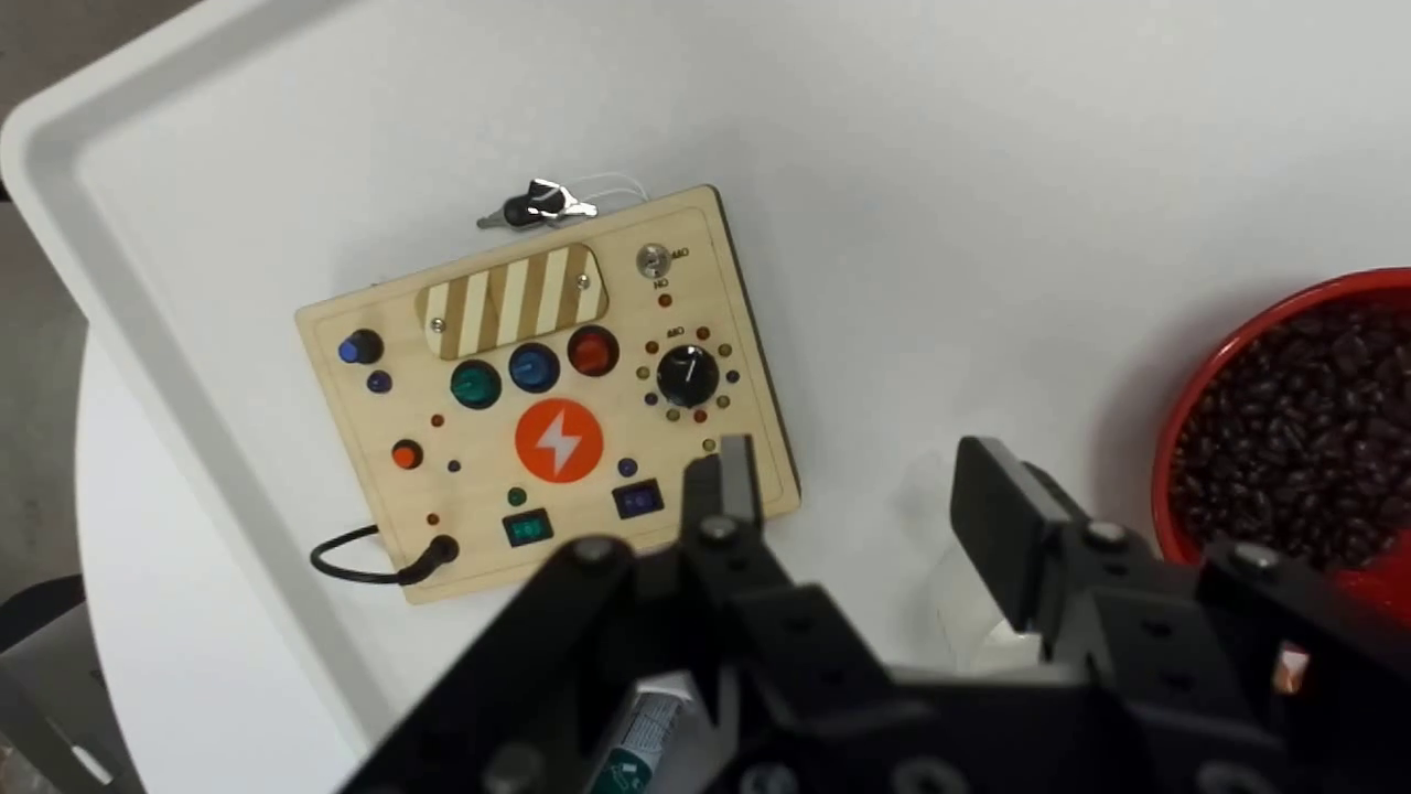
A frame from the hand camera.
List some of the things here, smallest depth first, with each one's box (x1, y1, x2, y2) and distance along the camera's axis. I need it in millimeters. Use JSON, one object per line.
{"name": "dark coffee bean", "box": [1332, 331, 1369, 375], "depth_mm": 328}
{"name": "white tray", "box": [0, 0, 1411, 744], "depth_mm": 357}
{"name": "wooden busy board", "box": [297, 186, 800, 603], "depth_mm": 362}

